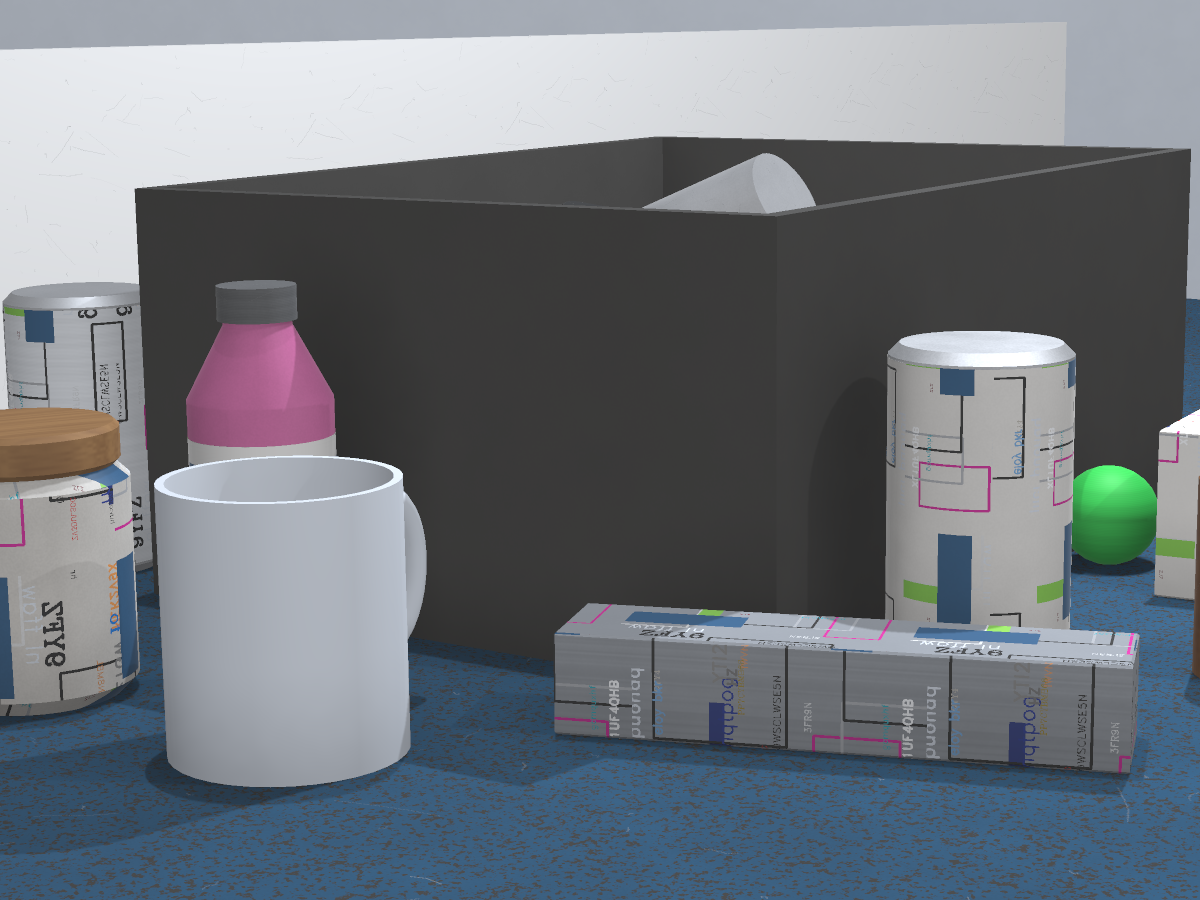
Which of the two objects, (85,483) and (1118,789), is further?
(85,483)

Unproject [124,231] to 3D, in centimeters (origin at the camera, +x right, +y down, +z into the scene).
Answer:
(-27.2, -12.5, 137.2)

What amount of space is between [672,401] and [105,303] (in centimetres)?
29.3

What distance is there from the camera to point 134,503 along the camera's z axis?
1.037 metres

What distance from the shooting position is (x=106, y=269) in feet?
4.483

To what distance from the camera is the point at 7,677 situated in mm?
827

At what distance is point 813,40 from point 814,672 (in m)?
1.069

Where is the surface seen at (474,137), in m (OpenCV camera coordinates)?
(-0.081, -0.202, 1.551)

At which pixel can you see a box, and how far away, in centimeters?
(850, 686), 77.6 centimeters

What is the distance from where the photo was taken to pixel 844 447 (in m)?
0.870

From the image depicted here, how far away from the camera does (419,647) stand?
918mm

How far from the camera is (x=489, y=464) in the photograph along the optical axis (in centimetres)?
89.8

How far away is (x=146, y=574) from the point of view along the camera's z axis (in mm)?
1042

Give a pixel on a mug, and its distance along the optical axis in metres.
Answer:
[287,617], 0.746 metres

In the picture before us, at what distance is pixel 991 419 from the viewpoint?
821mm

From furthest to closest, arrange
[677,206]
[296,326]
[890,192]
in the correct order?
[890,192] → [677,206] → [296,326]

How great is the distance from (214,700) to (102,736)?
0.075 meters

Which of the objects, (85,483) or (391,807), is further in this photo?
(85,483)

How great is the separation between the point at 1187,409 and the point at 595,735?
721 mm
